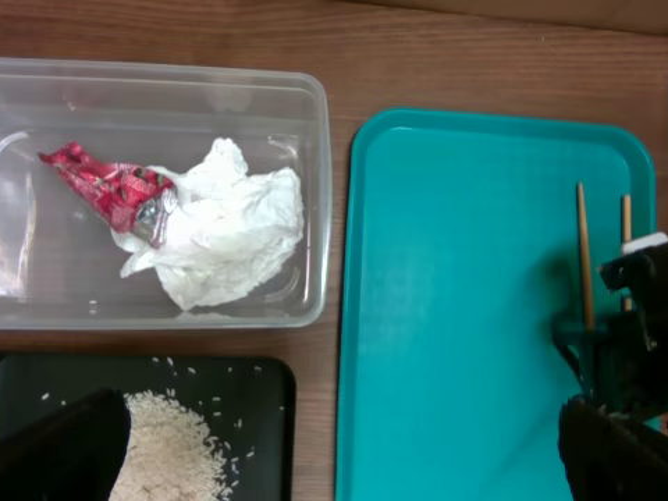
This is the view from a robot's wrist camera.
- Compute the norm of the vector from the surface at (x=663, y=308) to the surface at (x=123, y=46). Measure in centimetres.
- 50.5 cm.
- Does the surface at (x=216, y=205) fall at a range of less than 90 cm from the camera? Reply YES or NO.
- YES.
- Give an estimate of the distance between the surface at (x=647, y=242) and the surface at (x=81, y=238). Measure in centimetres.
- 46.4 cm.
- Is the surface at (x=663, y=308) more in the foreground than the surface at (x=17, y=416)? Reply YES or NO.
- YES.
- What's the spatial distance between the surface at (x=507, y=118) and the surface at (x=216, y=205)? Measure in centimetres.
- 28.8 cm.
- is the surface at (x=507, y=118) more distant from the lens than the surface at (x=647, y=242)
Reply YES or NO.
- YES.
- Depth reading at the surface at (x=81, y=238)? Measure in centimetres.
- 40.7 cm.
